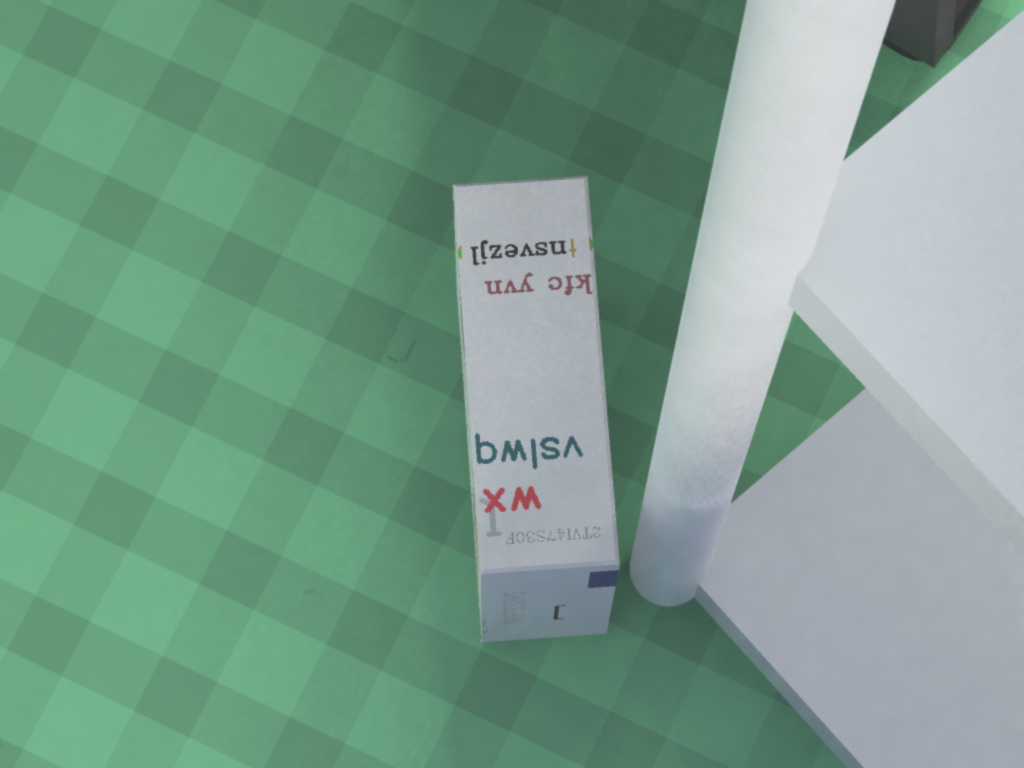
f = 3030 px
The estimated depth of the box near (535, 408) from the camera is 24.4 inches.
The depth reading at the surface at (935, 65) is 27.9 inches.
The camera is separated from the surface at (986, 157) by 18.1 inches.
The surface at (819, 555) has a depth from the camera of 26.5 inches.
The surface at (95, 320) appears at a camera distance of 27.6 inches.
